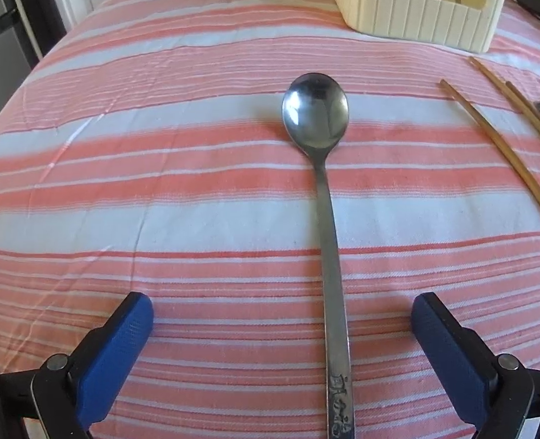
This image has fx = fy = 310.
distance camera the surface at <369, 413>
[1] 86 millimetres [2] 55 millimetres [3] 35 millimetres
1

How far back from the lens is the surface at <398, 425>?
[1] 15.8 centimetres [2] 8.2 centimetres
2

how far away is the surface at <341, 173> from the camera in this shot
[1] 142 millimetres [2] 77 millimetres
1

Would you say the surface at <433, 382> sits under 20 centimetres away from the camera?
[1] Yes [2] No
1

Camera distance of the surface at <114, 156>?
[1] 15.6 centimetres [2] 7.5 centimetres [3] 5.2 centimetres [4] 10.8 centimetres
1

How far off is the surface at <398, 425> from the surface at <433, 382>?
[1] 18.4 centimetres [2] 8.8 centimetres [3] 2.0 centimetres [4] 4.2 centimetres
3

